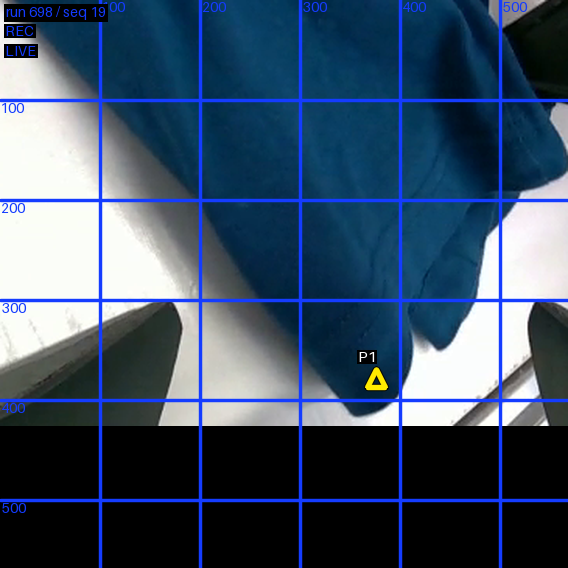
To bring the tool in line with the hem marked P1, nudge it right.
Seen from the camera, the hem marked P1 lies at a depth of one hundred fifty-nine millimetres.
